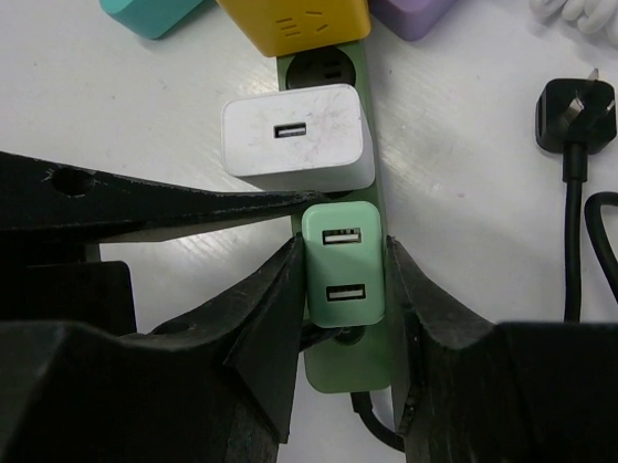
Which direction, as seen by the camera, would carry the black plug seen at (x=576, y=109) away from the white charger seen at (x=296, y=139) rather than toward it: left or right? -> Right.
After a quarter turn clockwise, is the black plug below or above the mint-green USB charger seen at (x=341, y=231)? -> Below.
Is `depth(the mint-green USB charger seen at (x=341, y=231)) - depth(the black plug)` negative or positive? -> Negative.
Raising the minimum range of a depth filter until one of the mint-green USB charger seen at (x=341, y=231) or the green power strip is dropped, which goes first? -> The mint-green USB charger.
